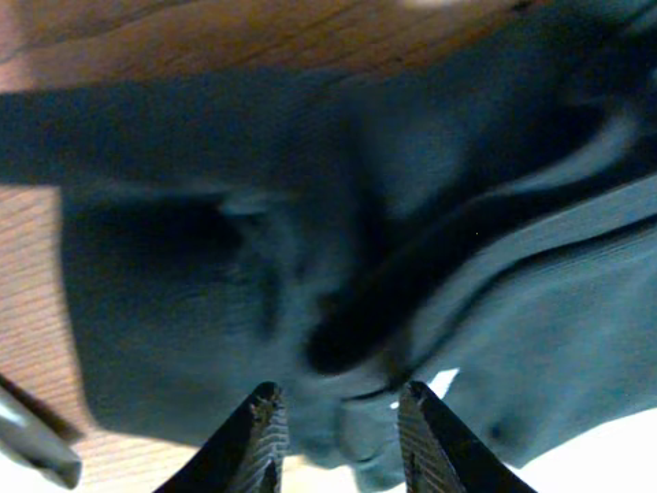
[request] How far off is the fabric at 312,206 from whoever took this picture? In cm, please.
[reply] 13.6 centimeters
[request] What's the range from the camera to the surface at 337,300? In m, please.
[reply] 0.157 meters
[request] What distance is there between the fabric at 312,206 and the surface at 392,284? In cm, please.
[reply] 3.9 centimeters
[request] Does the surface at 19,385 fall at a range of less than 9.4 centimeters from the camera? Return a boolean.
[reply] false
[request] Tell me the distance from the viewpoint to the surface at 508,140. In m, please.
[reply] 0.126 meters
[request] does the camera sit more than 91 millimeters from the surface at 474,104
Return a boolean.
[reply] true
